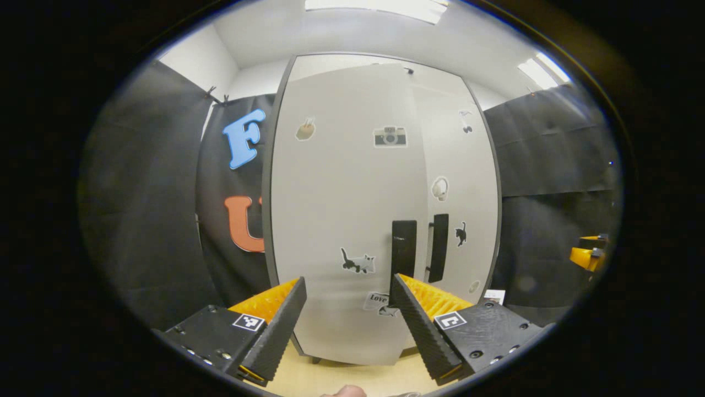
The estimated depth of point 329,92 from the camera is 29.3cm.
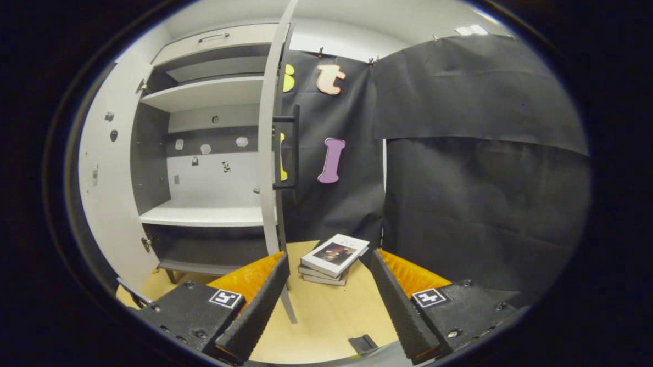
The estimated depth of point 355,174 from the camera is 108.1cm.
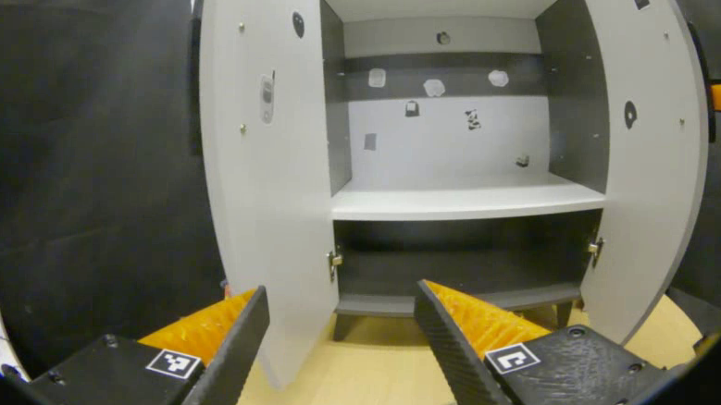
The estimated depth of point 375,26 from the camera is 56.6cm.
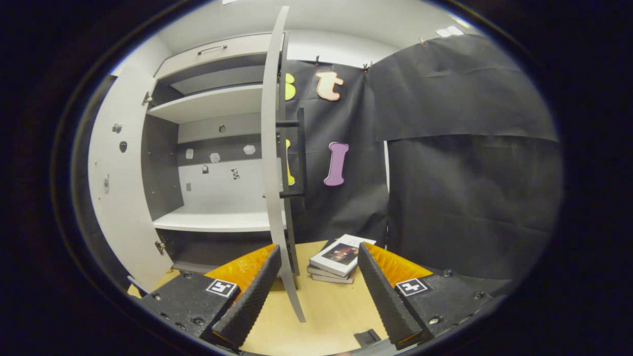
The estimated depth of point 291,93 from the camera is 89.7cm.
